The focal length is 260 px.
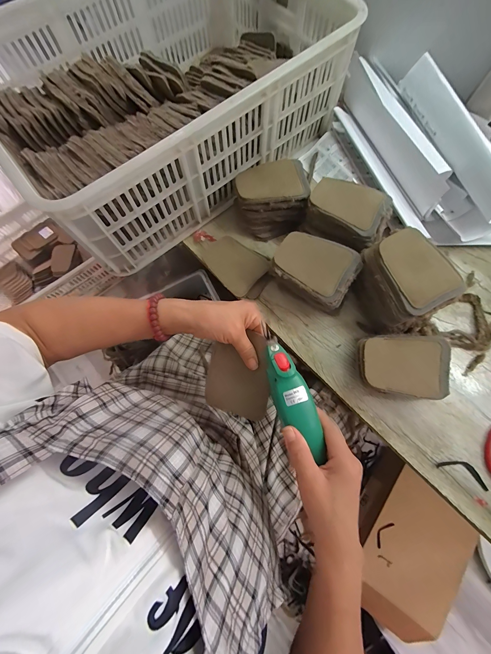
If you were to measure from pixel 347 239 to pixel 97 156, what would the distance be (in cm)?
41.1

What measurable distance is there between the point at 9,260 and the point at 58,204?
50.27 inches

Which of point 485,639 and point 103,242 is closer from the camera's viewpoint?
point 103,242

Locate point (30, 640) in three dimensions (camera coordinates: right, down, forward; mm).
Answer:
(-104, 153, 127)

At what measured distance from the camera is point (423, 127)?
52.0cm

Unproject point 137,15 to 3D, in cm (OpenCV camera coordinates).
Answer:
(-23.4, -67.6, 56.6)

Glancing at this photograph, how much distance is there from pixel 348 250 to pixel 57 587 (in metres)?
0.477

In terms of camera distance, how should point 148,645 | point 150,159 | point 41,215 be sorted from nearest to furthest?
point 148,645 < point 150,159 < point 41,215

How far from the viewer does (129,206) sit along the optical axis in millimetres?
414

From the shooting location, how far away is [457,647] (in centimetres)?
83.4

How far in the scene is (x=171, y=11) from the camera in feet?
1.963

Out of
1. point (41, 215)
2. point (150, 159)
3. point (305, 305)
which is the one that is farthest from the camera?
point (41, 215)

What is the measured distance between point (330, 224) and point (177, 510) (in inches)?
18.04

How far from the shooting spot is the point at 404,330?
17.48 inches

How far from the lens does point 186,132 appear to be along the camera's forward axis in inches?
14.10

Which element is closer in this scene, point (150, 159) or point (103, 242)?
point (150, 159)

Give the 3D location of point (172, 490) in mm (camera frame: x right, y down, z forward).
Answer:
(-55, 125, 200)

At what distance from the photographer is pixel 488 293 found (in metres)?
0.497

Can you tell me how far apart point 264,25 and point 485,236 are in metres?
0.668

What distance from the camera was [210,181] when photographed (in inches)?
18.82

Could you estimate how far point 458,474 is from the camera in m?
0.407

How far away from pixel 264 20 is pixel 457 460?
96.2 centimetres

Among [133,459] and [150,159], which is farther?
[150,159]
